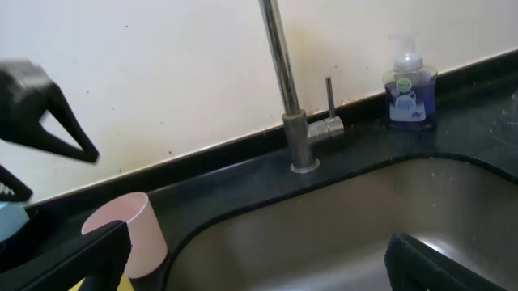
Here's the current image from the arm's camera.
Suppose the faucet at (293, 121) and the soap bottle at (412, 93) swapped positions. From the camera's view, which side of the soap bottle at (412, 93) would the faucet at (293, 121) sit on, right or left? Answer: right
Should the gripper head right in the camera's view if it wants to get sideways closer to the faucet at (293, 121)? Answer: yes
